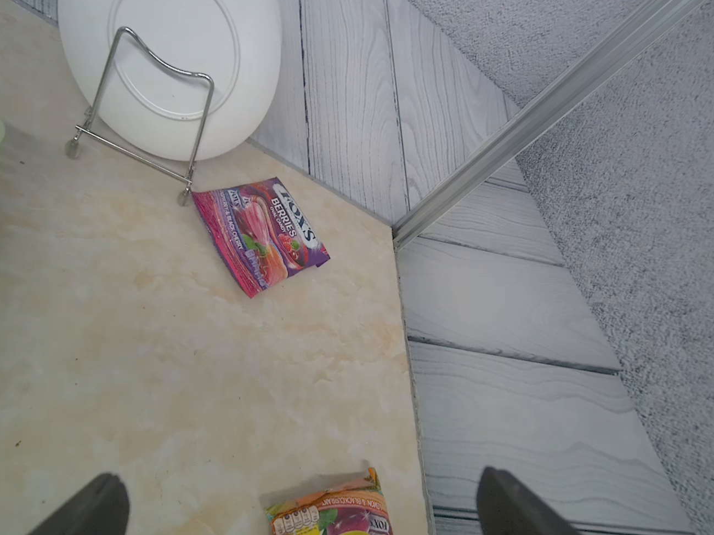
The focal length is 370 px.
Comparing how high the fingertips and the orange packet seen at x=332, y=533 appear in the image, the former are higher.
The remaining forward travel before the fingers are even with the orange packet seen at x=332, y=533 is 12.1 centimeters.
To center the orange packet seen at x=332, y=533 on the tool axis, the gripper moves 2.1 centimeters right and 23.4 centimeters down.
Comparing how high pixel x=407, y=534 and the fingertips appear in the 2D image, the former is lower.
